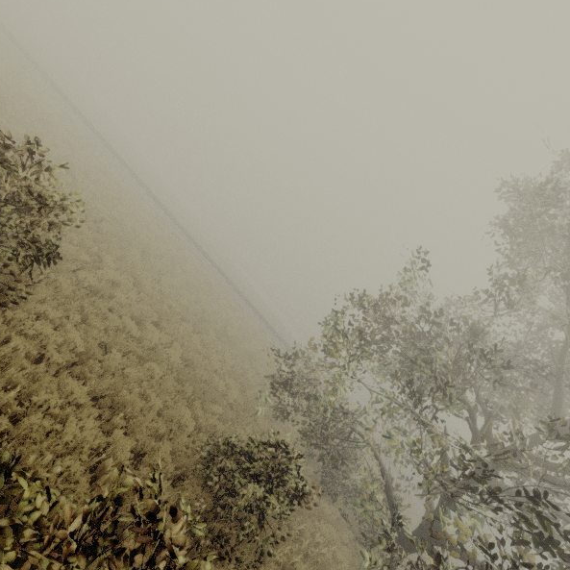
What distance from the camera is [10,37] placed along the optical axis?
81.5ft

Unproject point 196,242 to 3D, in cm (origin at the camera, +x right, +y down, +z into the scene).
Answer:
(-910, -438, 3177)

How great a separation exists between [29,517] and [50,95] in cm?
3106

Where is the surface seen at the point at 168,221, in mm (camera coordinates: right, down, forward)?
(-10760, -5894, 28592)

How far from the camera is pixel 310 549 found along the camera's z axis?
30.8ft

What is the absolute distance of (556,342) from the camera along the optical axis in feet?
39.6

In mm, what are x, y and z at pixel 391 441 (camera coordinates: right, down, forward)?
(2357, 3459, 6821)

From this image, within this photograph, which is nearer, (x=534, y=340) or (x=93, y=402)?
(x=93, y=402)

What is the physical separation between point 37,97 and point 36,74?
6.07 m

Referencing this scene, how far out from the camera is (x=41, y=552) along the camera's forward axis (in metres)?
2.87

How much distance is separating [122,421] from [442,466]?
21.8 ft

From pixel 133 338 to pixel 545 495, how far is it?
408 inches

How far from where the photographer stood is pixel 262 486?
23.4ft

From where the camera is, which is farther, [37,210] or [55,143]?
[55,143]

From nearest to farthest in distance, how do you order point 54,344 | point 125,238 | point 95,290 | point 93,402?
point 54,344 → point 93,402 → point 95,290 → point 125,238

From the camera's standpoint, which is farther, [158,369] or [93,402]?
[158,369]

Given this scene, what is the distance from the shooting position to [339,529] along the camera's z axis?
505 inches

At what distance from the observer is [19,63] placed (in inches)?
927

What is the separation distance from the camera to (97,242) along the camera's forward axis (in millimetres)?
12819

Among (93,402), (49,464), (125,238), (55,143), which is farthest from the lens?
(55,143)

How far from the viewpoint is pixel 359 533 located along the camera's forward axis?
14.5m

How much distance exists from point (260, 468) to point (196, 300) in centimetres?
1353
